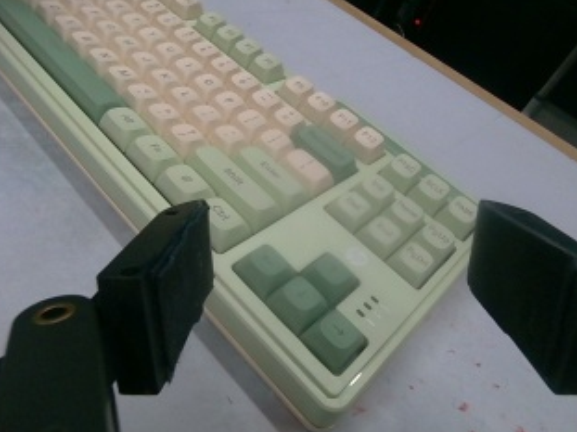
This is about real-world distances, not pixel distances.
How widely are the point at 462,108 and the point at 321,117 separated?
0.737 ft

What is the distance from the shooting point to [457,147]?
33.0cm

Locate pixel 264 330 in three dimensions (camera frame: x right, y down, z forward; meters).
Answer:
(-0.008, 0.042, 0.147)

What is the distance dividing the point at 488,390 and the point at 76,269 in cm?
18.6

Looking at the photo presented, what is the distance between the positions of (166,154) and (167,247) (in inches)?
4.49

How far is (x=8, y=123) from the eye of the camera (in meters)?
0.211

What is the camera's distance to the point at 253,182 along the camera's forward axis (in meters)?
0.185

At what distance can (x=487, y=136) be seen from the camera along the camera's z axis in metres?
0.361

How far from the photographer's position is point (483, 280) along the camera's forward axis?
94 millimetres

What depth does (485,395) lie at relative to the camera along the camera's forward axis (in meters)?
0.176

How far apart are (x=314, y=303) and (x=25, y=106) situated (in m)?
0.191

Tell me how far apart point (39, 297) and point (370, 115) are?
260mm

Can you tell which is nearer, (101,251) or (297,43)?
(101,251)

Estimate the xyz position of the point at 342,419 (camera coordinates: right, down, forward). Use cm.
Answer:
(2.1, 7.8, 15.2)

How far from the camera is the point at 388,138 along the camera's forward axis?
24.5 centimetres

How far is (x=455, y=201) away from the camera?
0.203 meters

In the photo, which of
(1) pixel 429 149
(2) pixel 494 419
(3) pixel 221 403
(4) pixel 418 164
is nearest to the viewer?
(3) pixel 221 403

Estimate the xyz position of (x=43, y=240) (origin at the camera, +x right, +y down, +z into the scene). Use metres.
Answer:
(-0.101, 0.010, 0.171)

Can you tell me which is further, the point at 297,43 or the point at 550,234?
the point at 297,43

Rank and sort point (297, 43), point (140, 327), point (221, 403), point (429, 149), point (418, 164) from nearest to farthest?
point (140, 327), point (221, 403), point (418, 164), point (429, 149), point (297, 43)

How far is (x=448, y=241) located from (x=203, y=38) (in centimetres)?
20.6

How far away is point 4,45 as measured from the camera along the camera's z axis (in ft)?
0.734

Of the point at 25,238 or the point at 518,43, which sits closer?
the point at 25,238
